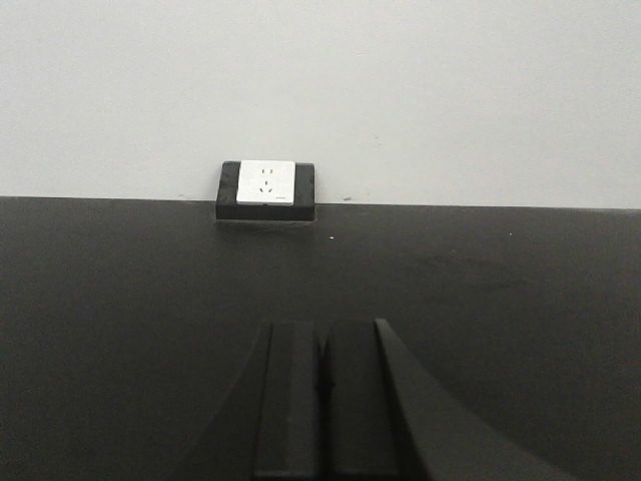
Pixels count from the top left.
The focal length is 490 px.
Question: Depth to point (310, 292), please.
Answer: 21.1 in

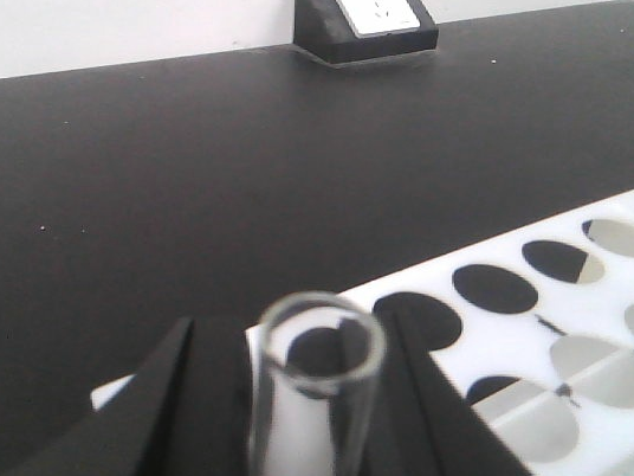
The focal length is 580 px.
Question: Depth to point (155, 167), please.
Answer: 16.4 in

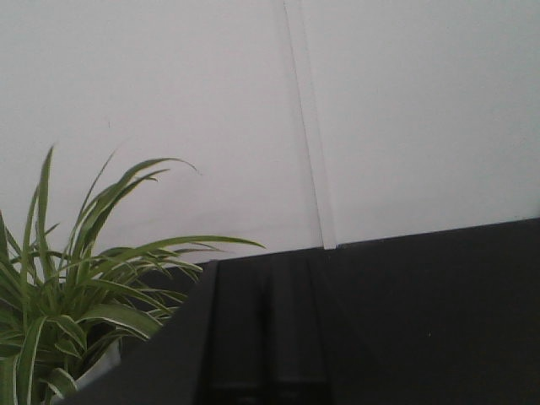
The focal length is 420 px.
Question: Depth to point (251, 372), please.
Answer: 3.0 in

